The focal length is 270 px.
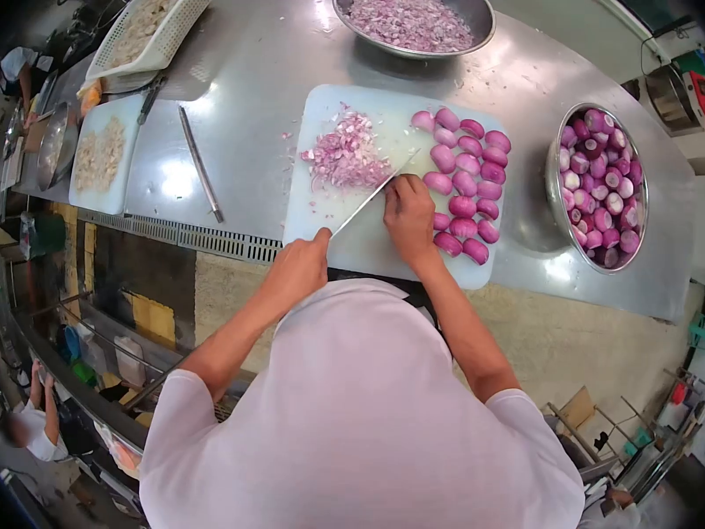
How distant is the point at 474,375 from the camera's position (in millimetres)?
374

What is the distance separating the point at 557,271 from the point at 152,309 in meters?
2.302

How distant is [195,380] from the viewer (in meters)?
0.271

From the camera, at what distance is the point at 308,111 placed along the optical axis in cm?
43.9

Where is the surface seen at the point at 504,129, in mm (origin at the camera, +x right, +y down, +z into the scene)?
(316, -283, 448)

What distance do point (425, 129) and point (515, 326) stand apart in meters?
1.489

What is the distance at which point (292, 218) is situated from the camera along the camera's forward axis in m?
0.471

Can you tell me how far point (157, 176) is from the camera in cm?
50.2

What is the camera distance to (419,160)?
0.450m

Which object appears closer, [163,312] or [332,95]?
[332,95]

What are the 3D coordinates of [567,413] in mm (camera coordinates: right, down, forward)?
(1893, 1327, 1547)

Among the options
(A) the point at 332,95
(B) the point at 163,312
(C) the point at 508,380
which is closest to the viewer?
(C) the point at 508,380

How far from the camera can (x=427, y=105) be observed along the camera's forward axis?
1.431 ft

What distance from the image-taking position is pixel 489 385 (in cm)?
34.0

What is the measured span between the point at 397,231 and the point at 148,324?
2.144 m

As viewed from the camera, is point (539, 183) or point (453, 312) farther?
point (539, 183)

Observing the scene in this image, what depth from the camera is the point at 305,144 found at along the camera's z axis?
44.3 centimetres

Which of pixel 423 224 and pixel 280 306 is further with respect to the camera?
pixel 423 224

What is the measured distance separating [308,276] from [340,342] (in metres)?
0.102

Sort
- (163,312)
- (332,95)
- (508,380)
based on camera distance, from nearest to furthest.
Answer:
(508,380) < (332,95) < (163,312)

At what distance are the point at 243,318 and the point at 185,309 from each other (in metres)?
1.600

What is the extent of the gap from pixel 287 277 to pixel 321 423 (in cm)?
20.8

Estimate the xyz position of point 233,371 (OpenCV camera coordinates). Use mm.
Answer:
(-170, 152, 338)
